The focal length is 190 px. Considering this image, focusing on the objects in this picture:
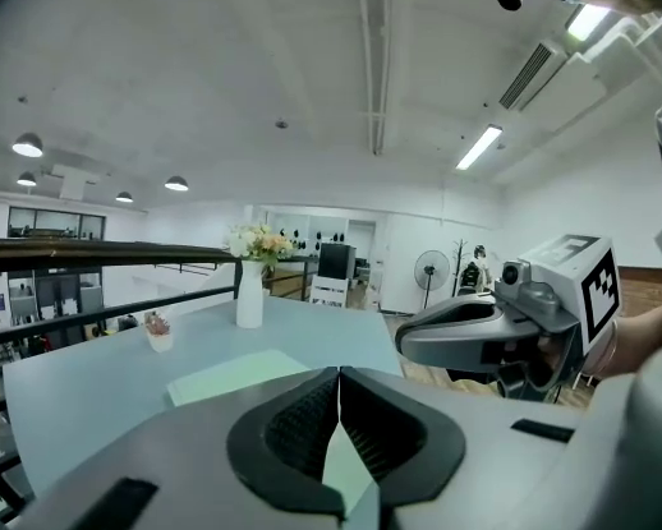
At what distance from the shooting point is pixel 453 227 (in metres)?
3.53

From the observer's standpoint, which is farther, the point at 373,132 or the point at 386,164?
the point at 386,164

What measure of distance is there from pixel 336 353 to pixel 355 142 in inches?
166.28

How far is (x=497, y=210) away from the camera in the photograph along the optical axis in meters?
3.32

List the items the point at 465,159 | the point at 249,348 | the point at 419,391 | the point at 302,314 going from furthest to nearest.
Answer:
the point at 465,159
the point at 302,314
the point at 249,348
the point at 419,391

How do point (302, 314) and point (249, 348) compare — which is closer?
point (249, 348)

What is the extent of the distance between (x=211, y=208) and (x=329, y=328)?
513.6 centimetres

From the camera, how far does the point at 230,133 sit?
11.049 feet

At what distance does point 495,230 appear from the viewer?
334.6 centimetres

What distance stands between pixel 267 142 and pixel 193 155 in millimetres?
2175

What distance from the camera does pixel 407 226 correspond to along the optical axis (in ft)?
12.17

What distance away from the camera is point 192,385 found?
25.8cm

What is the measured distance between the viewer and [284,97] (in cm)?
245.9

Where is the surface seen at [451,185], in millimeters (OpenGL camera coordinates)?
(2526, 1692, -3514)

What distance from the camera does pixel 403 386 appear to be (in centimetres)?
7.5

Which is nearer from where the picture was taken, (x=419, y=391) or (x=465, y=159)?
(x=419, y=391)

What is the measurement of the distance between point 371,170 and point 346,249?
241.1cm

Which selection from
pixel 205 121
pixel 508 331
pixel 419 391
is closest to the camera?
pixel 419 391

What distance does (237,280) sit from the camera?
1.16m

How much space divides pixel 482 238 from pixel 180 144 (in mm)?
7058

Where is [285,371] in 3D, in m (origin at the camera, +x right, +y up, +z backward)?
(-0.101, -0.233, -0.386)

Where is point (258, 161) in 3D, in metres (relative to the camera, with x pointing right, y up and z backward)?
(-1.711, 2.466, -4.148)

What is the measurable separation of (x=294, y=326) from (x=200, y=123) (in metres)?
4.47
